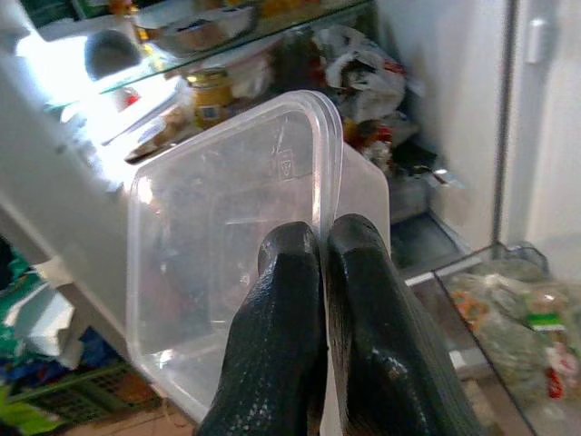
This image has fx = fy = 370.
Query: The spot at pixel <22, 122>: more than 8 in from the lens or not?
Result: Yes
Query: What's nearer the camera in this picture, the spot at pixel <579, 70> or the spot at pixel <571, 301>?
Result: The spot at pixel <579, 70>
Query: Checking: how far is the spot at pixel <99, 89> from the spot at pixel <571, 301>? No need to be exact.
Result: 24 in
Query: What's the z-distance of the spot at pixel <565, 230> from the camera? No need to be exact.
Result: 14 in
Query: the depth at the spot at pixel <351, 97>? No need to be exact.
Result: 21 in
Query: Figure out whether the spot at pixel <513, 333> or the spot at pixel <99, 89> is nearer the camera.
Result: The spot at pixel <513, 333>
